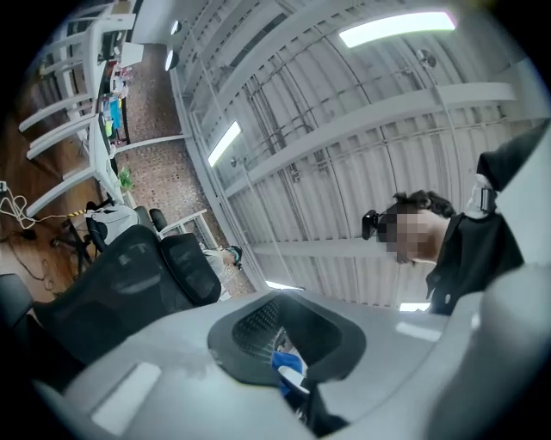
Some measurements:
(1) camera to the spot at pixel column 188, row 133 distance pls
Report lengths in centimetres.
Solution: 250.0 centimetres
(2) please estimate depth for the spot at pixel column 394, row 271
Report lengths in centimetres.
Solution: 151.9 centimetres
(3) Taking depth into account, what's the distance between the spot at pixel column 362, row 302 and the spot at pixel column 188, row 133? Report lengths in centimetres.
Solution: 548.6 centimetres
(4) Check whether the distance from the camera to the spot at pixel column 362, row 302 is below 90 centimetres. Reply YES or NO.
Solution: NO
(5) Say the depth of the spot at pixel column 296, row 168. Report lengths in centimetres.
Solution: 188.0 centimetres
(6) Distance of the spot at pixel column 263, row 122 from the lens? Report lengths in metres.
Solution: 1.818 metres
